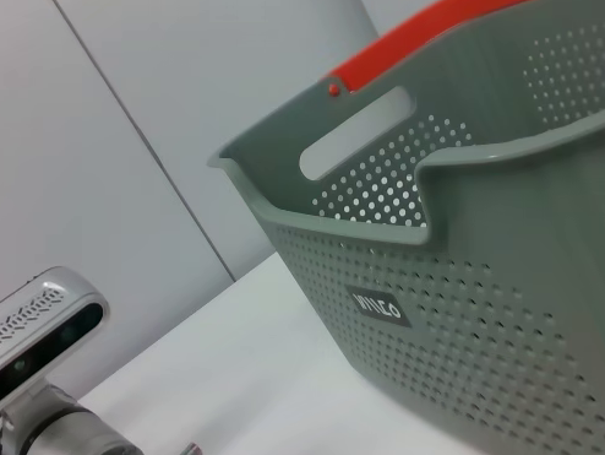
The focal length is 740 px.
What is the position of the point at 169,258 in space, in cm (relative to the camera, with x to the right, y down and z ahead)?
(-16.0, 3.7, 89.2)

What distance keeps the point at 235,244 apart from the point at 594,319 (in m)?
0.69

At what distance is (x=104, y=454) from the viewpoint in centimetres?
42.2

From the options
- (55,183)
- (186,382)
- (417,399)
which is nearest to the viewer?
(417,399)

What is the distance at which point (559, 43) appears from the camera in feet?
1.73

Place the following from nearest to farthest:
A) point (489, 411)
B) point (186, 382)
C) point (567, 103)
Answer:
1. point (489, 411)
2. point (567, 103)
3. point (186, 382)

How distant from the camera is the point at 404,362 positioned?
418mm

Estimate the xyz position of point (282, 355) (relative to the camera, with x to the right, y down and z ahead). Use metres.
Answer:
(-0.018, 0.113, 0.657)

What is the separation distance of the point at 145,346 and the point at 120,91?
0.30 metres

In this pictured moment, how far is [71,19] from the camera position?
81.5cm

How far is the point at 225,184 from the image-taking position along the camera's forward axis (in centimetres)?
91.4

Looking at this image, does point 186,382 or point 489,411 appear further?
point 186,382

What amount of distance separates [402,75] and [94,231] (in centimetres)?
43.3

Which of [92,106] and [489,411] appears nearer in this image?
[489,411]

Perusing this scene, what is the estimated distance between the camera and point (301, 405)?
1.855 ft

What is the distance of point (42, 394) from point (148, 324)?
0.42m

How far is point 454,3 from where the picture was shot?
57.0cm

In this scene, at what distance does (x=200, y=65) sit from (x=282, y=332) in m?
0.36

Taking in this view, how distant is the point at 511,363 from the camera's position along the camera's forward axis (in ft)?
1.06

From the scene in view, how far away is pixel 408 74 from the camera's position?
57.9 centimetres

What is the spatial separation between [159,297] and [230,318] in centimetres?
13.4

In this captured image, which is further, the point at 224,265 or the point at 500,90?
the point at 224,265

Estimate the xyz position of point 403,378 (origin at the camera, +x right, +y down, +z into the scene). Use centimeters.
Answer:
(5.9, 8.8, 43.8)
